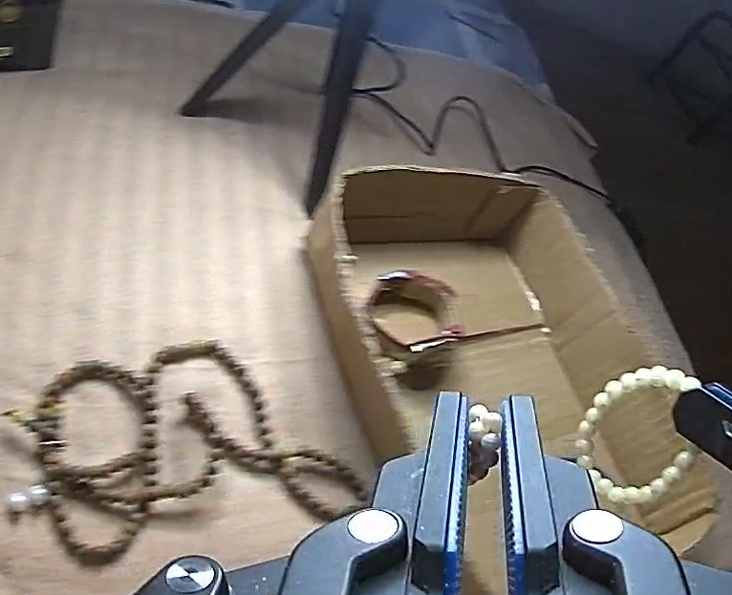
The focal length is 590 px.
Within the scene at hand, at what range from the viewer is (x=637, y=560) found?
0.065 m

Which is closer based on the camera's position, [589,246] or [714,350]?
[589,246]

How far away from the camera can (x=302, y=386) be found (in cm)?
31.3

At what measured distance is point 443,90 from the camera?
0.530m

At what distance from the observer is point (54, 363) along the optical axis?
0.264 metres

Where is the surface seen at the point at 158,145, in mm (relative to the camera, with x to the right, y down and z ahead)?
(-140, -96, 364)

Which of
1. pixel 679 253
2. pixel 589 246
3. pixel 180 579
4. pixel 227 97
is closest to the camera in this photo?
pixel 180 579

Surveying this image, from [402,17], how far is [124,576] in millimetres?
601

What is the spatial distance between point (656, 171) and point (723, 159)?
515mm

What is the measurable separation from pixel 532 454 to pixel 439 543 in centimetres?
2.9

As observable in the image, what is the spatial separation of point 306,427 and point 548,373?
17.2 cm

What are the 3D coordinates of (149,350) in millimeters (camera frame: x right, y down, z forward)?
(-113, 28, 290)

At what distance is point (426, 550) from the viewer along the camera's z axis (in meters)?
0.075

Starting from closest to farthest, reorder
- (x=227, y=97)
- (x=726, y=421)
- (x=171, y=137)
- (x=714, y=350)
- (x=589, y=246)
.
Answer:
(x=726, y=421) → (x=171, y=137) → (x=227, y=97) → (x=589, y=246) → (x=714, y=350)

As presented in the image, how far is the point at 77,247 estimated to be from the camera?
0.302 m

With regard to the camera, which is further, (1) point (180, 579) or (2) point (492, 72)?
(2) point (492, 72)

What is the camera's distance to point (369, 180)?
1.105ft

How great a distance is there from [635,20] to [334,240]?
193.5 centimetres

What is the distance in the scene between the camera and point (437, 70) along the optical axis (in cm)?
54.7

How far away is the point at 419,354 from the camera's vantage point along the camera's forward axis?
1.057 feet

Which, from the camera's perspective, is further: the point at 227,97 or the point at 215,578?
the point at 227,97

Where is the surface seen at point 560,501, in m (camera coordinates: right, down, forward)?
(0.029, 0.032, 0.083)

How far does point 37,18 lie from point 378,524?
393 mm
